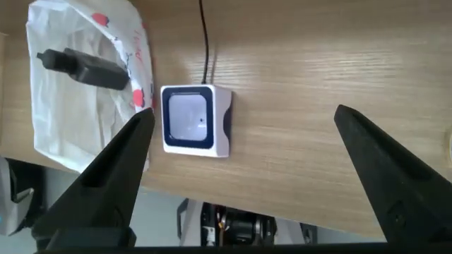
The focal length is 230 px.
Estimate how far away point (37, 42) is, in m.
0.41
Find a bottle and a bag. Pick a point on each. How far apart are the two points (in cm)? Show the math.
Bottle: at (93, 70), depth ≈ 39.7 cm
Bag: at (82, 112), depth ≈ 47.4 cm
Gap across the image ≈ 9.6 cm
Depth gap = 47.4 − 39.7 = 7.7 cm
Distance = √(gap across the image² + depth gap²) = √(9.6² + 7.7²) = 12.3 cm
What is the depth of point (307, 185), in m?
0.34
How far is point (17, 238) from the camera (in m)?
1.69
